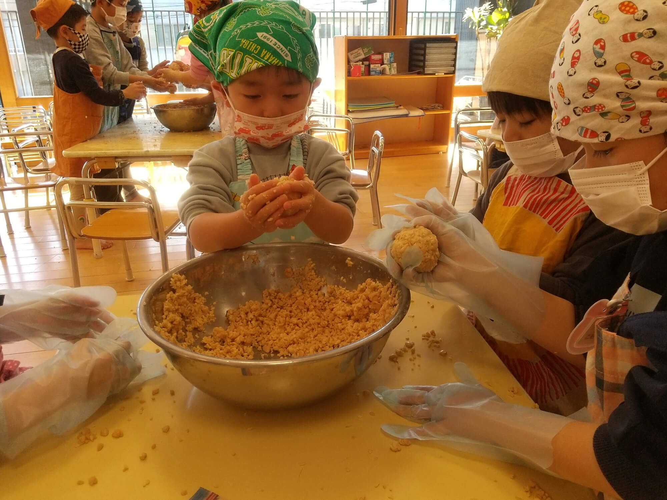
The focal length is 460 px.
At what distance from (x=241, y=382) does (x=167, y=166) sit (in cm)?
467

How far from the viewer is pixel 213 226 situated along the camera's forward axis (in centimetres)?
101

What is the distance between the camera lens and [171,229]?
228cm

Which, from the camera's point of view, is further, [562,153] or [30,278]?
[30,278]

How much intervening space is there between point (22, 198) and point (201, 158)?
398 cm

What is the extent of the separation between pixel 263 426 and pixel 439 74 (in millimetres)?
5273

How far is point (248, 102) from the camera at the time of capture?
1093 millimetres

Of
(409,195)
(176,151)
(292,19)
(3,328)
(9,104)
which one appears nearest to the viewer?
(3,328)

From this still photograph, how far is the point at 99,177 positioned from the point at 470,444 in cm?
291

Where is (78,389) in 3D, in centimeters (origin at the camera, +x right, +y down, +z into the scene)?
(-40, 22, 73)

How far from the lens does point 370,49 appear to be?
4957mm

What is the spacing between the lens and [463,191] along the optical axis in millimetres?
4340

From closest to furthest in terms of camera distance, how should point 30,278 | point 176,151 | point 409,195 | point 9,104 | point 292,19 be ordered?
1. point 292,19
2. point 176,151
3. point 30,278
4. point 409,195
5. point 9,104

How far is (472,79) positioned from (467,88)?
20cm

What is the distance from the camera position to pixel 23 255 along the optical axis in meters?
3.08

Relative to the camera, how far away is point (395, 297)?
2.87 ft

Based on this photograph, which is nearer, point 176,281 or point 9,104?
point 176,281

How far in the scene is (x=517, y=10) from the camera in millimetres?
5168

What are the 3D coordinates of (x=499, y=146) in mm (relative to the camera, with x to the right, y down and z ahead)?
(1138, -709, 3164)

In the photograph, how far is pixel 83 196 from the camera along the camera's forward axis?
2.86 m

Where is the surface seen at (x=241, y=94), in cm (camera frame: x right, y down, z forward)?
(-21, -36, 108)

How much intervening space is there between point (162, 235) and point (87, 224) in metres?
1.15

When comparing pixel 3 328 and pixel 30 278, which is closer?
pixel 3 328
